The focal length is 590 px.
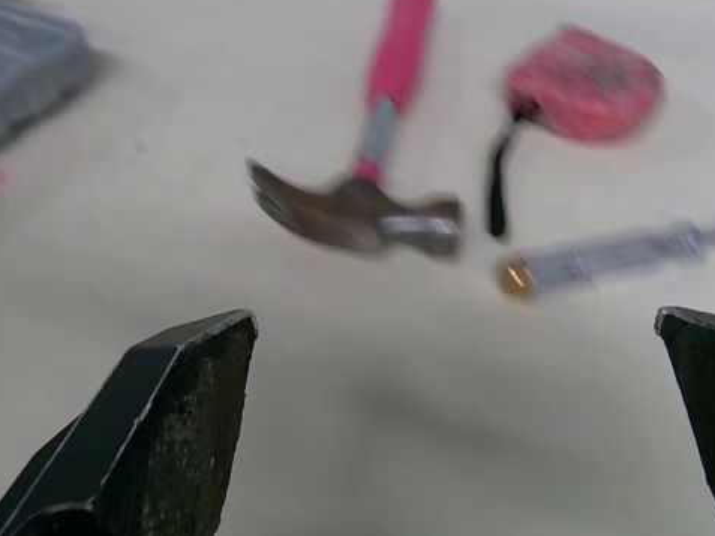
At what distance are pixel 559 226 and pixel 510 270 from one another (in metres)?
0.03

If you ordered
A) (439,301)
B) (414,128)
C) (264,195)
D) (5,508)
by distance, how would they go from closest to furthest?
(5,508), (439,301), (264,195), (414,128)

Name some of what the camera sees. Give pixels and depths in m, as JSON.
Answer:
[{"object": "pink-handled hammer", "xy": [373, 128], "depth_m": 0.230}]

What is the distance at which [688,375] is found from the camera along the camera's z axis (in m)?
0.09

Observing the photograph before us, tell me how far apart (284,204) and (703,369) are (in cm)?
14.0

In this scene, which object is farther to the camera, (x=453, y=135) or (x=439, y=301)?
(x=453, y=135)

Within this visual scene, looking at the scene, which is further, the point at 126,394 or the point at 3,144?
the point at 3,144

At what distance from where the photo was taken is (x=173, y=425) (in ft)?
0.23

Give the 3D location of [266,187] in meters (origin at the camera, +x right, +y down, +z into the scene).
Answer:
(-0.030, -0.026, 0.196)

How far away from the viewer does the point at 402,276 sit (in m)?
0.18

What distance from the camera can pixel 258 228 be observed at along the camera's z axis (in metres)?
0.20

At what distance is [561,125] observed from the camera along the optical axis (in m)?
0.23

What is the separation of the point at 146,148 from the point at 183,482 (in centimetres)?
18.0

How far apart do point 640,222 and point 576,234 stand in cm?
2.4

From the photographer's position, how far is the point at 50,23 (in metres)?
0.26

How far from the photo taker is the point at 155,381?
0.07 meters

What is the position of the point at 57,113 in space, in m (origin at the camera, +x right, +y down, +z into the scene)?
(-0.117, -0.061, 0.242)

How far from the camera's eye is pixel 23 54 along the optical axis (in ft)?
0.85
